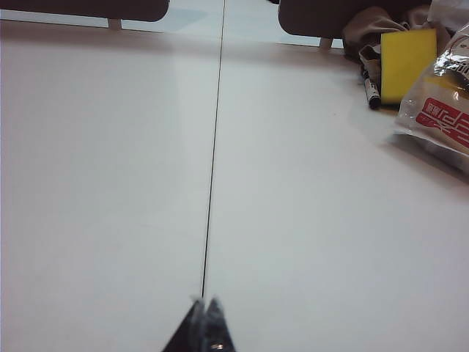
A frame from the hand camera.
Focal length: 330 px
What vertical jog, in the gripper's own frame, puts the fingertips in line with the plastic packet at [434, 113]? down: 0.047 m
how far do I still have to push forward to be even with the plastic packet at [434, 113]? 0.275 m
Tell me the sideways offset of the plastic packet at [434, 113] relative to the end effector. right: 0.208 m
